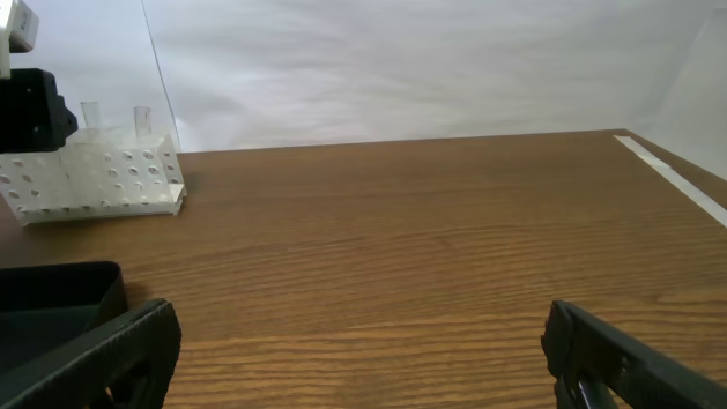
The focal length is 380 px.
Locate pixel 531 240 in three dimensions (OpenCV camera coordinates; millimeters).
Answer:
(183, 40, 412)

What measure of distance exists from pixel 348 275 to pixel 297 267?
2.06 inches

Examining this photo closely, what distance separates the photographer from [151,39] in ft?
1.707

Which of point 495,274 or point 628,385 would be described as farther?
point 495,274

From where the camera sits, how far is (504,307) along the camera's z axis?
0.331 meters

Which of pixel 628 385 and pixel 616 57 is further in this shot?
pixel 616 57

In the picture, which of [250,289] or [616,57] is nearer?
[250,289]

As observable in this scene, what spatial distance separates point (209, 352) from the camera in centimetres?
29.0

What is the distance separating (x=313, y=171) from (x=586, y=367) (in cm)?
49.3

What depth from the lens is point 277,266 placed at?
377 millimetres

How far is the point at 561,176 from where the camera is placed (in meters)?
0.538

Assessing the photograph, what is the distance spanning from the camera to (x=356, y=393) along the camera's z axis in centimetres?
26.3

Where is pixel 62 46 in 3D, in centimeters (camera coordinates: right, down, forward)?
(-41.1, -21.6, 51.1)

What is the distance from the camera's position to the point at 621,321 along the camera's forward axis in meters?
0.317

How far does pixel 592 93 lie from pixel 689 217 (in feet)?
0.921

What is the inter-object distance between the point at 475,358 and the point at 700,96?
643mm

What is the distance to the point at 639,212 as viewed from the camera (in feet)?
1.507

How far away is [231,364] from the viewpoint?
0.927 feet

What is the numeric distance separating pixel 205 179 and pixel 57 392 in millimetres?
508

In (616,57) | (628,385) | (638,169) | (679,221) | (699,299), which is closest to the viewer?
(628,385)

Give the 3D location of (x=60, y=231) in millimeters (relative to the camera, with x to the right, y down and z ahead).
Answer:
(-346, 31, 426)

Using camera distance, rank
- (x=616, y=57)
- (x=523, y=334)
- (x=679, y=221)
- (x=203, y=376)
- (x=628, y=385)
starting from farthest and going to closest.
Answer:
1. (x=616, y=57)
2. (x=679, y=221)
3. (x=523, y=334)
4. (x=203, y=376)
5. (x=628, y=385)

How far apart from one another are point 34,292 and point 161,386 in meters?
0.322
